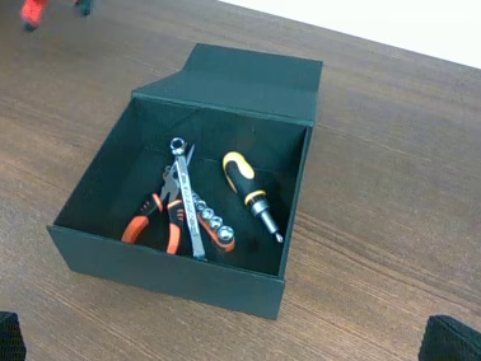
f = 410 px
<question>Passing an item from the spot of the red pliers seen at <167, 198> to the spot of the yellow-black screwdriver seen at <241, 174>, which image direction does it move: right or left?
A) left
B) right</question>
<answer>B</answer>
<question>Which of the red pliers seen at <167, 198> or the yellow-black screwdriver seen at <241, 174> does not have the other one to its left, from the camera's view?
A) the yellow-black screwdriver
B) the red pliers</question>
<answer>B</answer>
